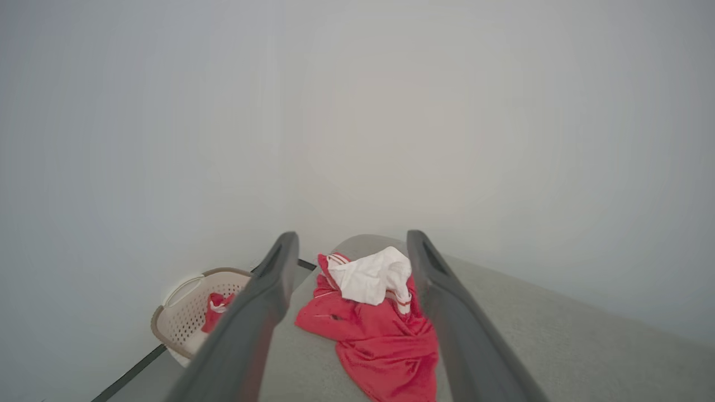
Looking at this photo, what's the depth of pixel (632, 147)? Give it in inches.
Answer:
18.6 inches.
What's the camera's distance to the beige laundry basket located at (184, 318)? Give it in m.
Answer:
0.655 metres.
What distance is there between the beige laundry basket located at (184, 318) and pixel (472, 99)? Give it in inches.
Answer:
32.4 inches.
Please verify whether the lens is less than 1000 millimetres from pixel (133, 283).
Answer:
Yes.
